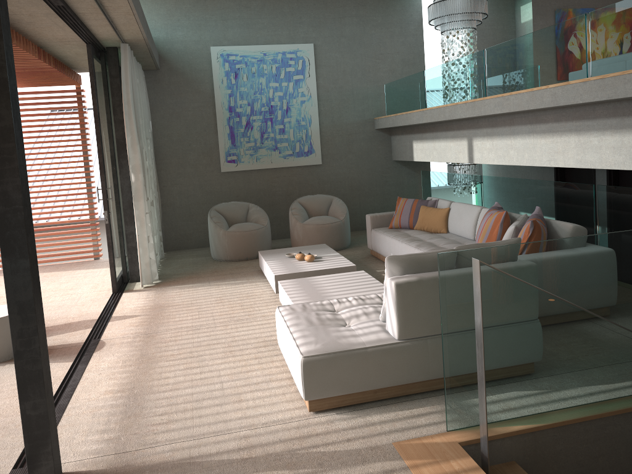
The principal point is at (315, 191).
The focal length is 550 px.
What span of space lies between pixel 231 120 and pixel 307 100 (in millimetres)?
1332

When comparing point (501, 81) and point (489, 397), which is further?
point (501, 81)

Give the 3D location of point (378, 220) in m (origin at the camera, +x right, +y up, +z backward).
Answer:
(0.84, -0.39, -7.39)

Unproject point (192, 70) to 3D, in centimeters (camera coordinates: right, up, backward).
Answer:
(-200, 197, -887)

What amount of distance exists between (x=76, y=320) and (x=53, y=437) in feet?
9.97

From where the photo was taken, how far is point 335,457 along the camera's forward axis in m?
2.78

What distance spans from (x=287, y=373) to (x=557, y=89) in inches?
131

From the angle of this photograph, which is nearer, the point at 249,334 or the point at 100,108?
the point at 249,334

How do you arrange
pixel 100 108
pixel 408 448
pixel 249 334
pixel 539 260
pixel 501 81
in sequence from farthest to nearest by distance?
pixel 100 108 > pixel 501 81 > pixel 249 334 > pixel 539 260 > pixel 408 448

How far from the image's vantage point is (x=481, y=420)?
109 inches

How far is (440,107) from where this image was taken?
23.1ft

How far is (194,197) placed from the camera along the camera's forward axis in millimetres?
9021

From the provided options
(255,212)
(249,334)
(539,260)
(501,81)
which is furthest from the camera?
(255,212)

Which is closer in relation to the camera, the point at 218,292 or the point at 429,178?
the point at 218,292

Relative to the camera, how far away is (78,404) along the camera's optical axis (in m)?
3.59

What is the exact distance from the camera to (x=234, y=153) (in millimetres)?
9081

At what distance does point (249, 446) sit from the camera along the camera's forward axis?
9.64 feet

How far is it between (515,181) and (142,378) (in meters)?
5.05

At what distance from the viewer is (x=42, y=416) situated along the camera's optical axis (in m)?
2.66

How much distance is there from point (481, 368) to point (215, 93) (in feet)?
23.4

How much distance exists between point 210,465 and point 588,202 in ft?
15.2

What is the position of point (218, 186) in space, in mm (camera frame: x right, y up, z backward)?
(-1632, 86, -9096)

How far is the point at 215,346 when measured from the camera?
14.7 ft
